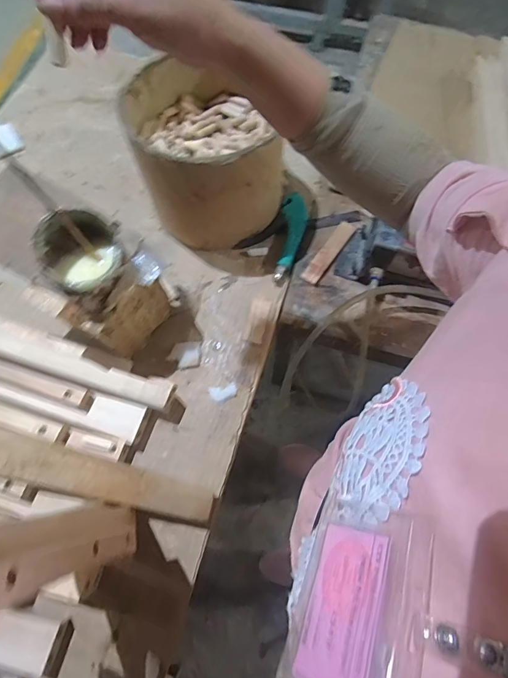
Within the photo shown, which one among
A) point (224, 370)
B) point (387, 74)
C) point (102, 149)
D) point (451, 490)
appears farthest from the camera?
point (387, 74)

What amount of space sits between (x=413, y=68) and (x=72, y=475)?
945mm

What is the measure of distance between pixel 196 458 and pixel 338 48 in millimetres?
2403

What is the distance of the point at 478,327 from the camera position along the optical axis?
239 millimetres

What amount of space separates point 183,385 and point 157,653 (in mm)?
298

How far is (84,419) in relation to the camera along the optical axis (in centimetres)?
52.0

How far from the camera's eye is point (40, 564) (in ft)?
0.809

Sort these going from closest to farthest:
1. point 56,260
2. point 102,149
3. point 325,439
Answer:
point 56,260 → point 102,149 → point 325,439

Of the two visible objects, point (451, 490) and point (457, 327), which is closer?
point (451, 490)

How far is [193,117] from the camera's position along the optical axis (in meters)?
0.587

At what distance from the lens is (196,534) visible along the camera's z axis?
504 millimetres

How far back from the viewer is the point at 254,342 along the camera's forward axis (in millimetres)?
578

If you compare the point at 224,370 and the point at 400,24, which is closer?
the point at 224,370

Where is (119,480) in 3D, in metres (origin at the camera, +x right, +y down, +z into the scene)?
(-0.152, 0.160, 0.474)

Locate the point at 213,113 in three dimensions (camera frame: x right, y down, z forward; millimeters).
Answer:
(-61, -342, 583)

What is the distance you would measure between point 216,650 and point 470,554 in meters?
1.315

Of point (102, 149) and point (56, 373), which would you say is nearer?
point (56, 373)

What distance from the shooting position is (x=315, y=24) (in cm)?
194.7

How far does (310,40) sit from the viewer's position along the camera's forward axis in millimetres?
2044

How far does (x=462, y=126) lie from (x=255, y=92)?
0.778 metres

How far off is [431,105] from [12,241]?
2.801ft

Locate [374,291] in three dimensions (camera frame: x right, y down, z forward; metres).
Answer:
(0.174, -0.069, 0.559)

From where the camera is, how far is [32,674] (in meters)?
0.443
